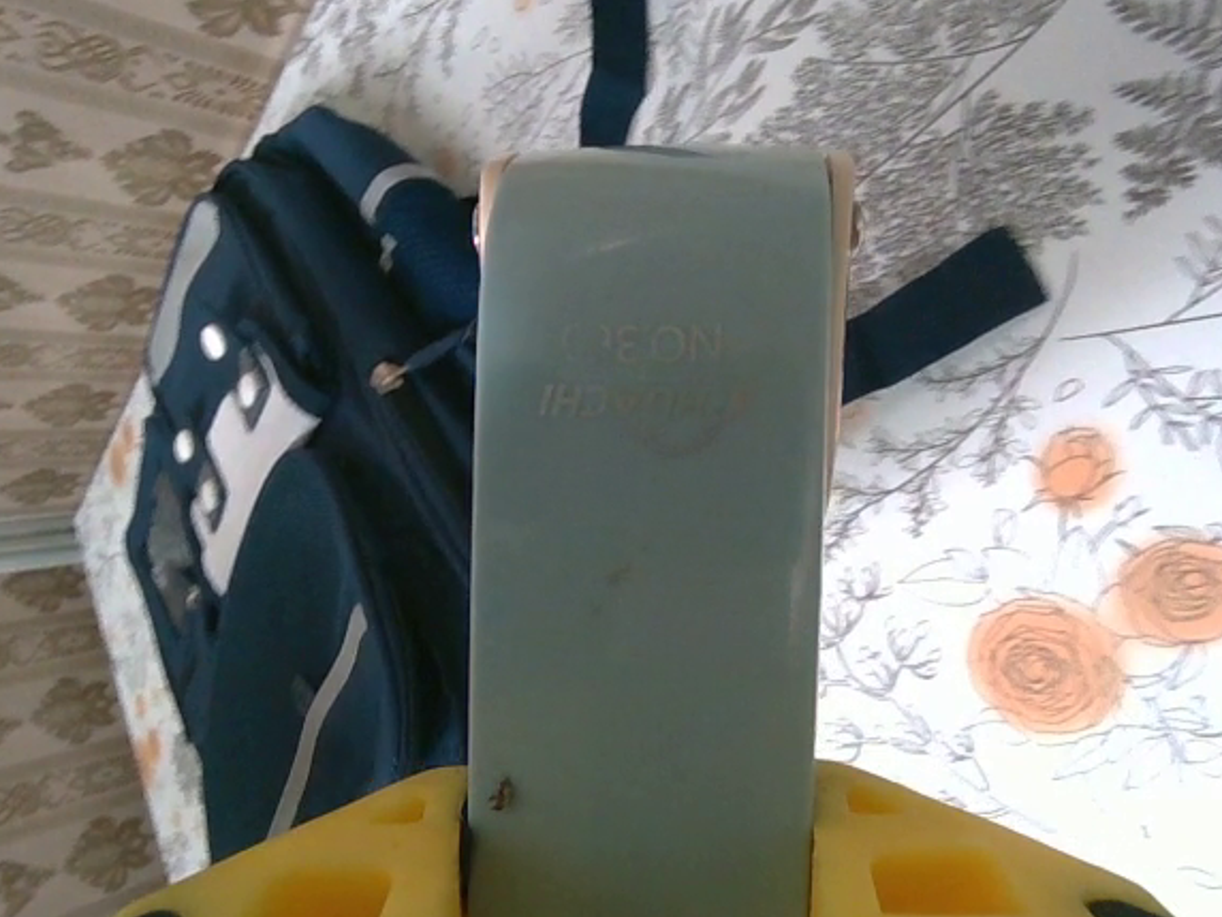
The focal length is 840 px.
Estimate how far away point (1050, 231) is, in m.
0.218
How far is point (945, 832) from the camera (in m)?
0.072
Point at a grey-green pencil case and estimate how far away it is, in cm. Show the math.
Position in the image: (646, 471)
Edge pixels: (474, 569), (819, 584)
Apparent span = sqrt((819 - 474)**2 + (584 - 569)**2) = 345 px
Real span ~ 3.0 cm
Depth = focal length * real span / apparent span = 840 * 3.0 / 345 = 7.3 cm
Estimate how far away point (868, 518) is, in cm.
26.0
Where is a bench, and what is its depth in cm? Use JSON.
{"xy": [1126, 407], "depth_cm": 21.0}
